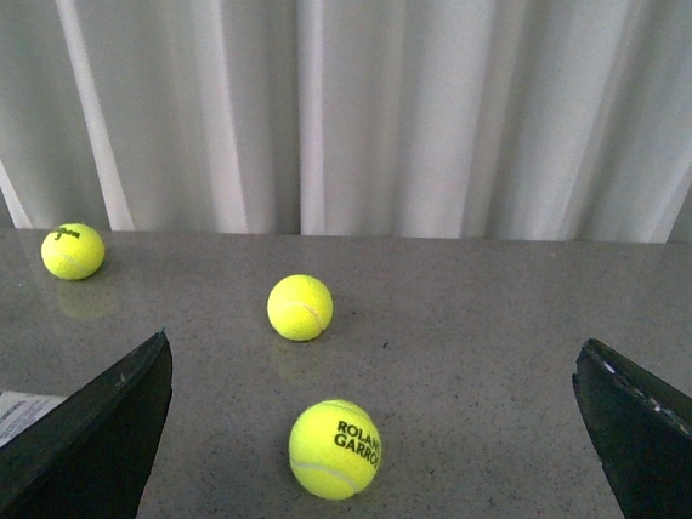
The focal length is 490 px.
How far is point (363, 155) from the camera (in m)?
0.666
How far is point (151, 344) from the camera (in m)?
0.092
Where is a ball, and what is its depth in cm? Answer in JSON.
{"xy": [334, 446], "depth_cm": 33.2}
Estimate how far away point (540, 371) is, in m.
0.475
